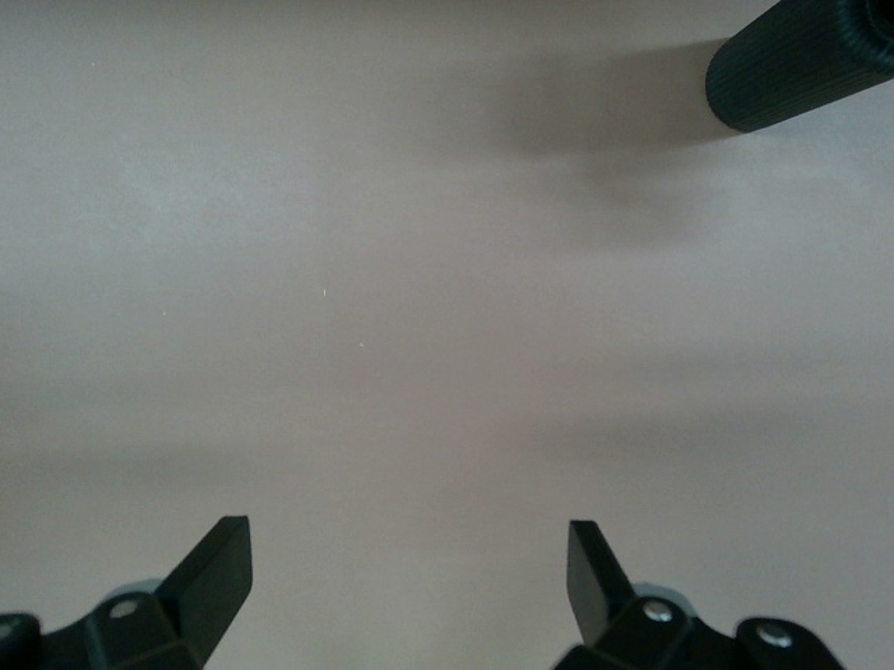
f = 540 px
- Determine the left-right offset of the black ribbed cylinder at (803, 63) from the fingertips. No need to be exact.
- 28 centimeters to the right
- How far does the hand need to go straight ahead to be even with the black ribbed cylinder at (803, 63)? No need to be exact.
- around 26 centimeters
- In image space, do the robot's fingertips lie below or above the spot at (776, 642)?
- above
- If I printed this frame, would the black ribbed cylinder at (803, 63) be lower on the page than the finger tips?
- no
